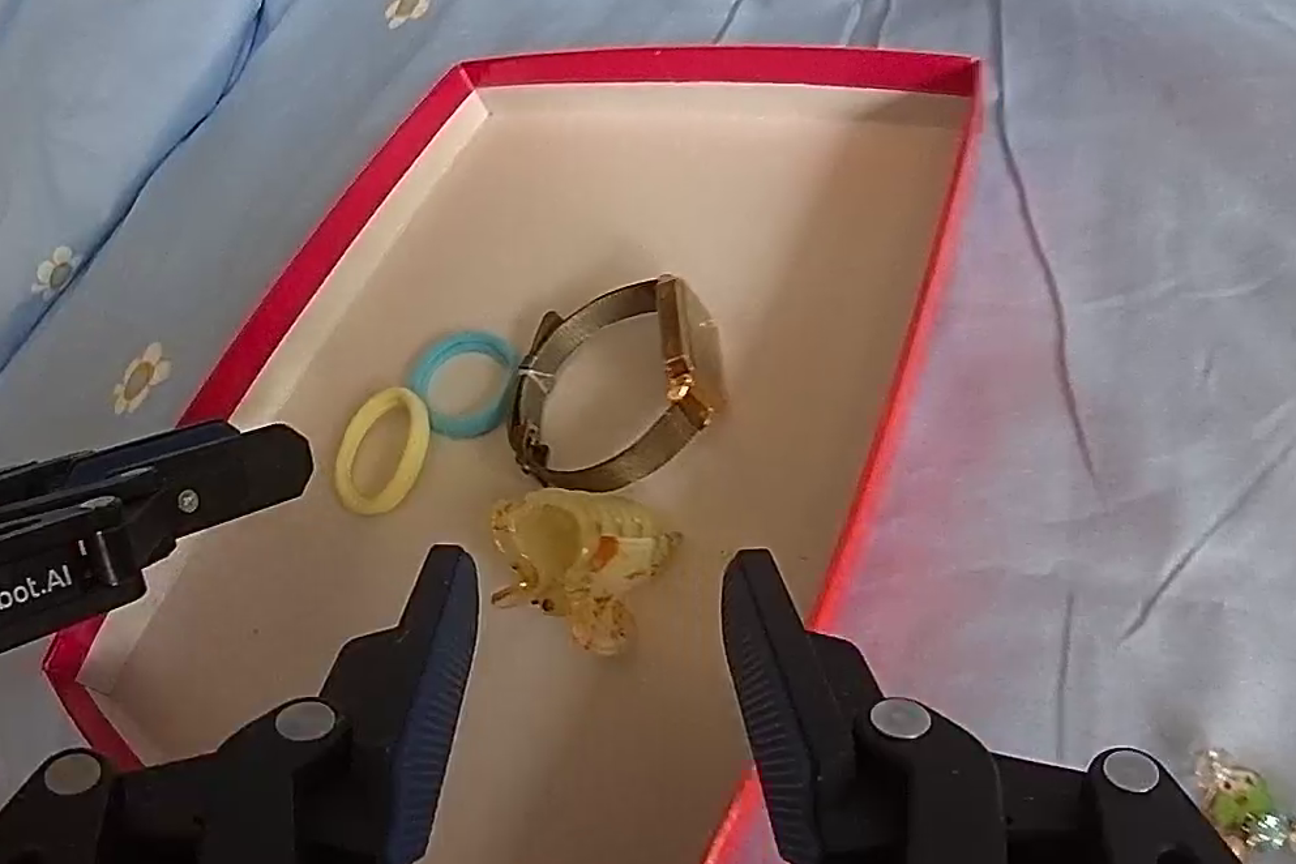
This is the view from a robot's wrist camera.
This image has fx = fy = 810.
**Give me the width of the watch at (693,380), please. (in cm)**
6.0 cm

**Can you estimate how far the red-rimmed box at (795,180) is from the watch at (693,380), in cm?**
8.9 cm

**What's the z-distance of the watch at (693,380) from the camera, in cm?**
18.9 cm

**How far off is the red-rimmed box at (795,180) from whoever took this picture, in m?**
0.241 m

